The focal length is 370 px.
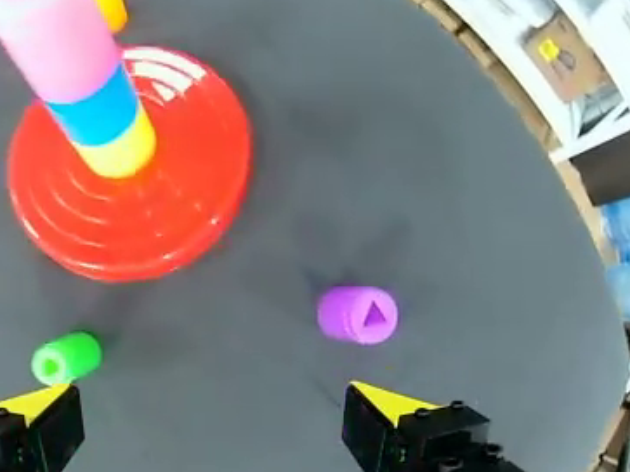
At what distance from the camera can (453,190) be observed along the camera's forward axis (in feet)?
0.957

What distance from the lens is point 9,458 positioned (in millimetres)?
47

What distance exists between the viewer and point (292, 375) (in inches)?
9.11

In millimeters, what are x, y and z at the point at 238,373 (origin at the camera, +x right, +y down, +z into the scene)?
(-47, 89, 222)

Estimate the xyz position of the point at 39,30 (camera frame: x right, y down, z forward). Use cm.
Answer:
(-8.1, -6.9, 7.8)

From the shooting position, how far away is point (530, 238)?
0.310m

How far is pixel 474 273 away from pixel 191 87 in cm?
25.6

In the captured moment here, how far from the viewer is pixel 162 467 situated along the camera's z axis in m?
0.195

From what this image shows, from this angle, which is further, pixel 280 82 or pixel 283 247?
pixel 280 82

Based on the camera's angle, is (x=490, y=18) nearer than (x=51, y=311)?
No

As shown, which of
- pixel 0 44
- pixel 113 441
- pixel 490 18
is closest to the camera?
pixel 113 441

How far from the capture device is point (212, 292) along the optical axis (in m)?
0.227

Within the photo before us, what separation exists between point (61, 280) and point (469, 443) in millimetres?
243

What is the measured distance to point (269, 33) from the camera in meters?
0.275

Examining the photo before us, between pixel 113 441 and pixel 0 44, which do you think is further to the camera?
pixel 0 44

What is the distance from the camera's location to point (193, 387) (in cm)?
21.3

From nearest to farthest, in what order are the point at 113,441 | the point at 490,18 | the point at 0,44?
the point at 113,441 → the point at 0,44 → the point at 490,18

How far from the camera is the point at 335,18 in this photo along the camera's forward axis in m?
0.296

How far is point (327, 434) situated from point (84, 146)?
237 millimetres

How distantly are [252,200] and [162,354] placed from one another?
0.390 feet

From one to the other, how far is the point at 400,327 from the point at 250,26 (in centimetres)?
26.5

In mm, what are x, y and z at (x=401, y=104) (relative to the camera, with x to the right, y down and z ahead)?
(78, -110, 294)

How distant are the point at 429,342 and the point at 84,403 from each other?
25.2cm
